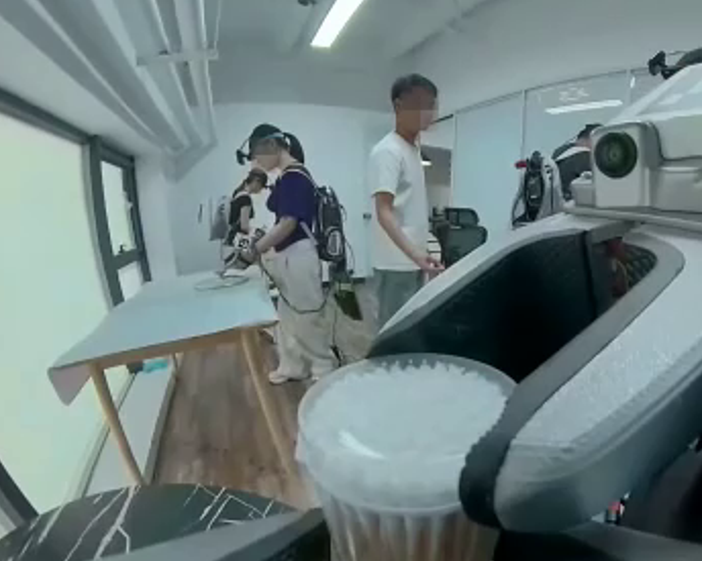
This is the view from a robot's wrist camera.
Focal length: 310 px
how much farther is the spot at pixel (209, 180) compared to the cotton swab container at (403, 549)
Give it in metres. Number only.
3.78
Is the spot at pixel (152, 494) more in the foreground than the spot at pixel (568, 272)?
No
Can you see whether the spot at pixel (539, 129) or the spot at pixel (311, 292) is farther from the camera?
spot at pixel (539, 129)
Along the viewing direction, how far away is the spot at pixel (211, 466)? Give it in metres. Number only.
1.35
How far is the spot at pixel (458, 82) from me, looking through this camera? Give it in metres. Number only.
3.61
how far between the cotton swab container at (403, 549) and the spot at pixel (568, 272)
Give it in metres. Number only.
0.11
